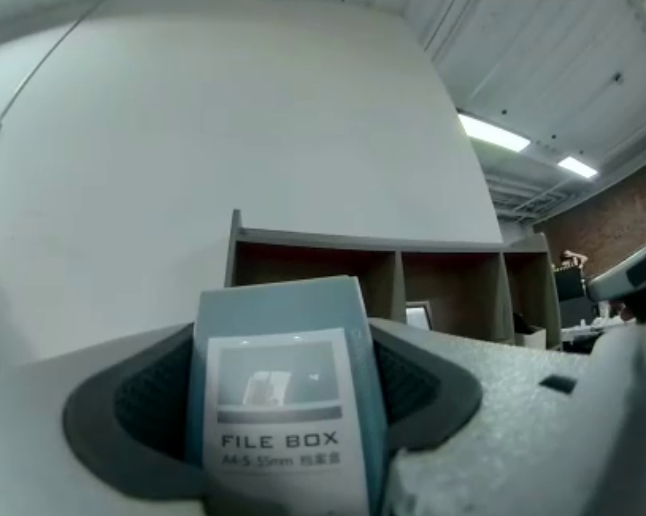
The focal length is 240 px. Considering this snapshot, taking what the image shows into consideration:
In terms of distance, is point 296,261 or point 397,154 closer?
point 296,261

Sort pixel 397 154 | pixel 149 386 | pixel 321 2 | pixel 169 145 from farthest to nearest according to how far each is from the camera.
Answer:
pixel 321 2 → pixel 397 154 → pixel 169 145 → pixel 149 386

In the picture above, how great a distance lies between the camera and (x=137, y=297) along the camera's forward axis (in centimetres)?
43.1

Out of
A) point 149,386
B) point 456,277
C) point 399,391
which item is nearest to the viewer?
point 149,386

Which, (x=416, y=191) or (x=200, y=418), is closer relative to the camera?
(x=200, y=418)

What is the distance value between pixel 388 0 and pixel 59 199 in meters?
1.965

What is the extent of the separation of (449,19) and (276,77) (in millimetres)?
1510

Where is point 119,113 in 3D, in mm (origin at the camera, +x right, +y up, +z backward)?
(-615, 428, -476)

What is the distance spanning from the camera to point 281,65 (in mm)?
686

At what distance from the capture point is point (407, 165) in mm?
720

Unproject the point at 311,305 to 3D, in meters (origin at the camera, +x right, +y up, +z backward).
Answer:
(-0.005, -0.021, -0.105)

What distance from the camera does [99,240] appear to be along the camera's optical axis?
417 millimetres

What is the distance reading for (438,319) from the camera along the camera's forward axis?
0.610m

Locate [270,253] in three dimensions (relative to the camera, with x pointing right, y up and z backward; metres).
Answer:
(-0.103, 0.008, -0.469)

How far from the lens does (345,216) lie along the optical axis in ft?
2.014

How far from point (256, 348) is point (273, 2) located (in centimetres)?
154.6

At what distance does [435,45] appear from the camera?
4.299 ft

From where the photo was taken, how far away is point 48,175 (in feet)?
1.240

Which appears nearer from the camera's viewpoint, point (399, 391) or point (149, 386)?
point (149, 386)

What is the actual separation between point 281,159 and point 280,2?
1096 millimetres

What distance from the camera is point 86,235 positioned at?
407 mm

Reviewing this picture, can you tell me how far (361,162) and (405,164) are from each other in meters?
0.160

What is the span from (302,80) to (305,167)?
0.384m
